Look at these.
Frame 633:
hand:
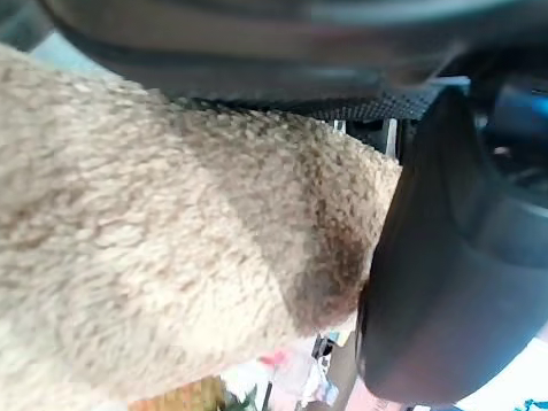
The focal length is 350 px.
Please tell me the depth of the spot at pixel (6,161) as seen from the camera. Maybe 6.9 centimetres.
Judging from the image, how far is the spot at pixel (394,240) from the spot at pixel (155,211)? About 4.6 centimetres, straight-line.
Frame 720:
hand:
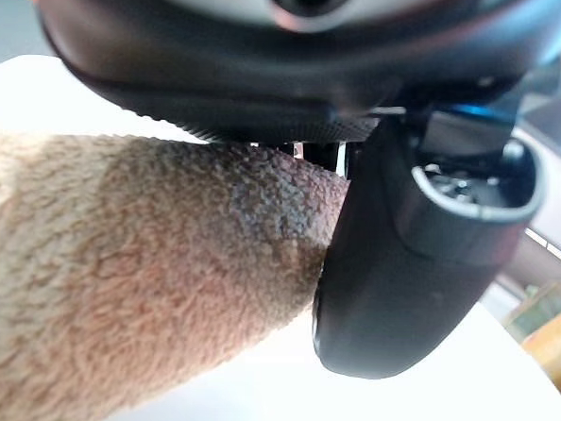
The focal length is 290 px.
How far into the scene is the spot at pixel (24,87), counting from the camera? The camera is 14.5 centimetres from the spot at pixel (24,87).
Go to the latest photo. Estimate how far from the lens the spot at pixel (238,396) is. Around 11.5 centimetres.
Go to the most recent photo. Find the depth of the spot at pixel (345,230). The depth is 6.4 centimetres.
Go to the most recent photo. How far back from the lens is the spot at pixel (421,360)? Looks like 6.8 centimetres.
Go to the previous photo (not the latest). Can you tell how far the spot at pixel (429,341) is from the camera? Its depth is about 6.3 centimetres.
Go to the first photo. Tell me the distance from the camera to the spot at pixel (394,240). The camera is 6.3 centimetres from the spot at pixel (394,240).
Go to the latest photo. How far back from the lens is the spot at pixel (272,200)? 7.6 centimetres or so.
